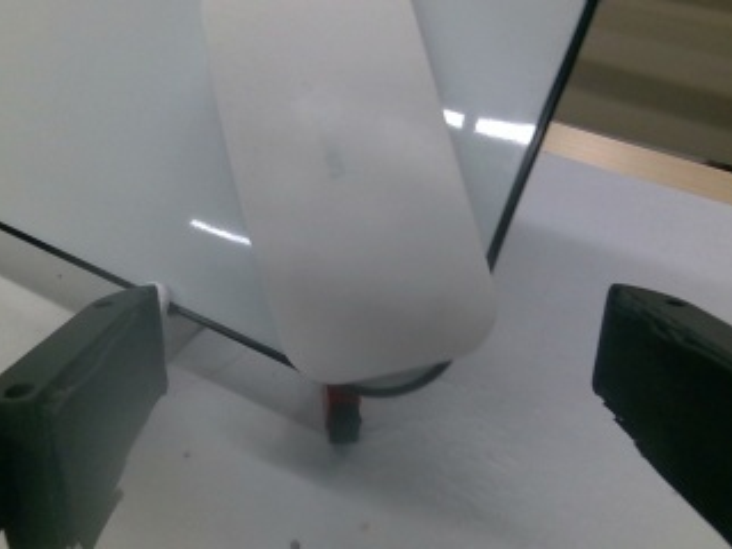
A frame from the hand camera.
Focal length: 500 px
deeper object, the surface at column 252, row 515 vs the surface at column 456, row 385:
surface at column 456, row 385
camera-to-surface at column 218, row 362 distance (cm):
18.9
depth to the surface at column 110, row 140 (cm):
17.8
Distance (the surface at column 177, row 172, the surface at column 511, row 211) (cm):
11.3
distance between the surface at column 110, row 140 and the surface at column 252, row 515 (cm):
14.0
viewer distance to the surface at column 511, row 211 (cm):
15.1
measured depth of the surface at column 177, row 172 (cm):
17.2
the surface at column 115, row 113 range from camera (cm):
17.8
